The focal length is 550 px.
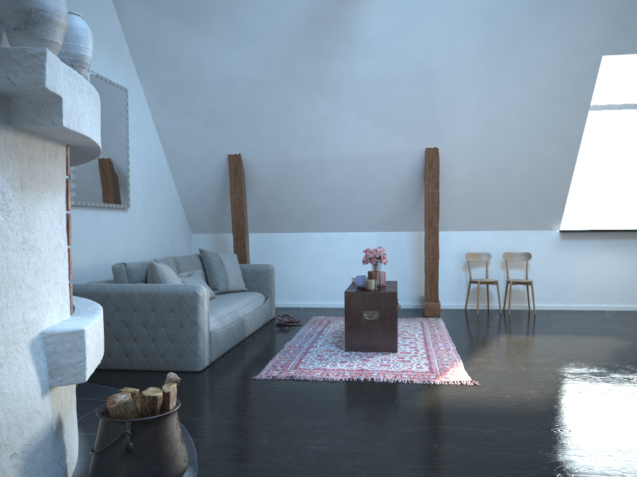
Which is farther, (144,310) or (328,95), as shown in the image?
(328,95)

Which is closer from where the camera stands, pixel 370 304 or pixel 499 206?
pixel 370 304

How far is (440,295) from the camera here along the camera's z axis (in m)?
6.77

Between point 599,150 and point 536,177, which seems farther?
point 599,150

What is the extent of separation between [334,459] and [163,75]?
457 centimetres

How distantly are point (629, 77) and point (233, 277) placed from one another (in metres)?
4.74

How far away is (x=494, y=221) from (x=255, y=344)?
3365 millimetres

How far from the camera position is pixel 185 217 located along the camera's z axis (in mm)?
6996

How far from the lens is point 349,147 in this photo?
608cm

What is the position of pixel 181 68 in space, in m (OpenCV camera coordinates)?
(-1.40, -1.75, 5.65)

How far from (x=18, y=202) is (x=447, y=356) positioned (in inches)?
130

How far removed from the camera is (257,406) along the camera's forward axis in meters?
3.14

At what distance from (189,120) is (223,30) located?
1.13 m

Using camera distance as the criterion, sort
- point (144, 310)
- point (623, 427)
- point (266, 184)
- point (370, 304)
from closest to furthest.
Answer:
point (623, 427) → point (144, 310) → point (370, 304) → point (266, 184)

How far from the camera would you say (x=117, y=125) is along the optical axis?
526cm

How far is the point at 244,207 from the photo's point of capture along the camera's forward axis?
6.41m

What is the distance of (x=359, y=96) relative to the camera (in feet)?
18.6

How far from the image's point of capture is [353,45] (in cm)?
531

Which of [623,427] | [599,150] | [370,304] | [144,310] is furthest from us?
[599,150]

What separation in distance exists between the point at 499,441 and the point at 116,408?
5.64ft

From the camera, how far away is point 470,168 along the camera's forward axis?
610 cm

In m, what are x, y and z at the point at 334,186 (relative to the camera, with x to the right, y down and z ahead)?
(0.19, -0.61, 6.46)

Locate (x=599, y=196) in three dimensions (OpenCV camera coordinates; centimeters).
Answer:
(1083, -162, 2123)
